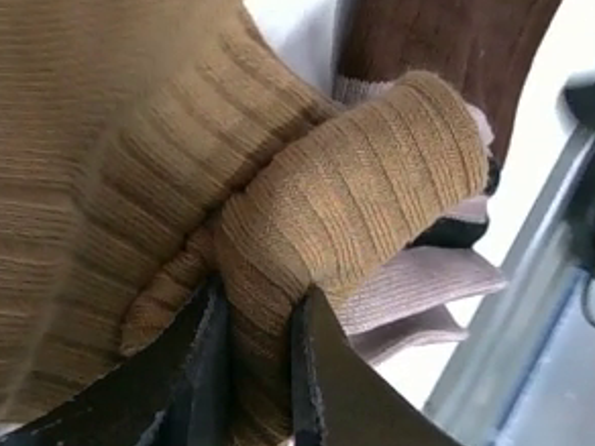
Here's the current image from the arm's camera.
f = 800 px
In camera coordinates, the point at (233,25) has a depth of 12.0 centimetres.
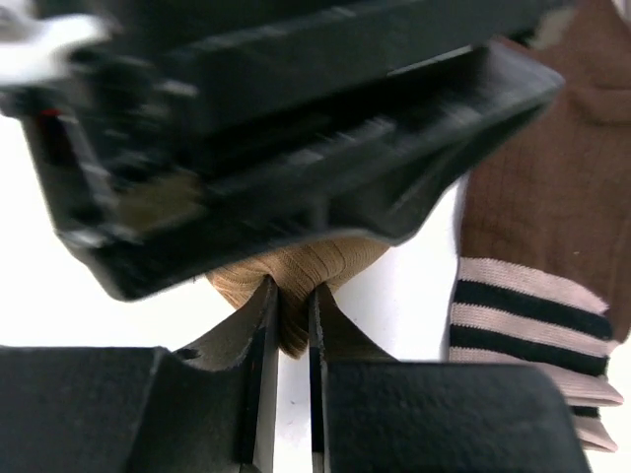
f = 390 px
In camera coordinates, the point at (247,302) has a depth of 11.2 centimetres.
